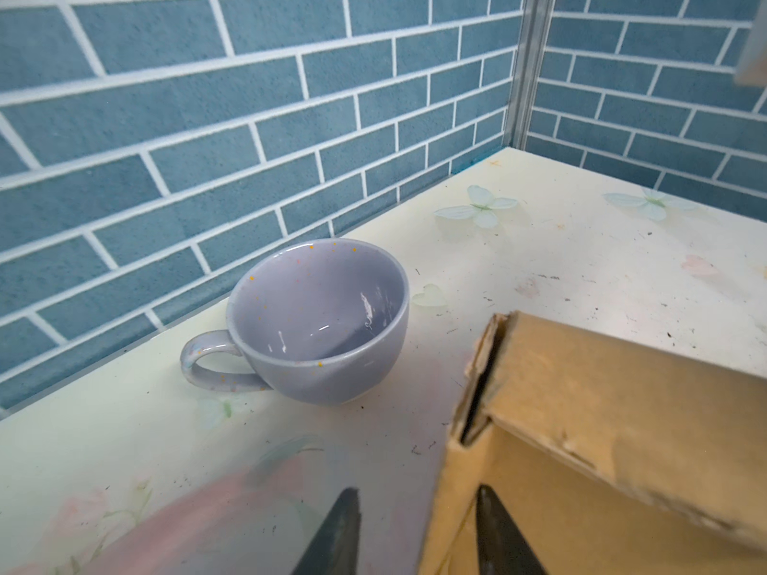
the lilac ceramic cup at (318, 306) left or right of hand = left
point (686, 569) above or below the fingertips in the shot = below
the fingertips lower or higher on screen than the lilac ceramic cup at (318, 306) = lower
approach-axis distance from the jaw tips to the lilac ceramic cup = 0.187 m
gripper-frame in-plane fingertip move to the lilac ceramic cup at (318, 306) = left by 0.084 m, down by 0.037 m
